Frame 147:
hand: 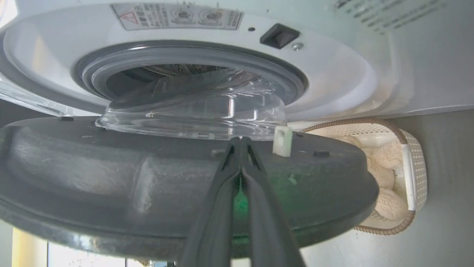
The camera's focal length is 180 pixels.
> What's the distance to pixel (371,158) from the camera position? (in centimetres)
43 cm.
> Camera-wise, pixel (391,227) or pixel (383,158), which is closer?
Pixel (391,227) sits closer.
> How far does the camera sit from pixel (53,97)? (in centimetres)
25 cm.
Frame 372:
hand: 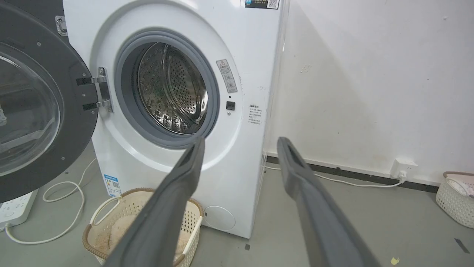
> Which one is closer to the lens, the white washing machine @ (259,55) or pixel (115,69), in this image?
It's the white washing machine @ (259,55).
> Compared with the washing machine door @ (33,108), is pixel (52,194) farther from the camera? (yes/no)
yes
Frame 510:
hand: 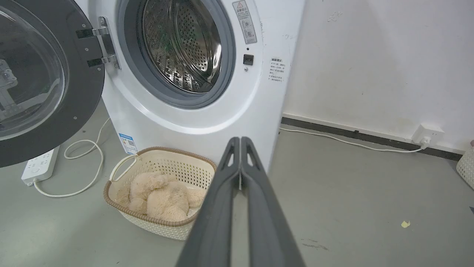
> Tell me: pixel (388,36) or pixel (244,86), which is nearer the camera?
Pixel (244,86) is nearer the lens.
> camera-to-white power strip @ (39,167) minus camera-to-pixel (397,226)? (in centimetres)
by 11 cm
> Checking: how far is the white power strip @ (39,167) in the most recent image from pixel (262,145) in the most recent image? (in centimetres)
It comes to 91 cm.
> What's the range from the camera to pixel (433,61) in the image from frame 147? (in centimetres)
Maybe 13 cm.
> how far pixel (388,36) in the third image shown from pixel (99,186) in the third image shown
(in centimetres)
Roughly 126 cm.
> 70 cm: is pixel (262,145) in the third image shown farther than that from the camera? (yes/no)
no
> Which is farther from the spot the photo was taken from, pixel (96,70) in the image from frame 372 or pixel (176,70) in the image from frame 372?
Pixel (176,70) in the image from frame 372.
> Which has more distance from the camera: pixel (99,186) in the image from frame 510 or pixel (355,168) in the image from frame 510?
The more distant is pixel (355,168) in the image from frame 510.
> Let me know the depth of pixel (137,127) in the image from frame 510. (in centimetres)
About 65 cm.
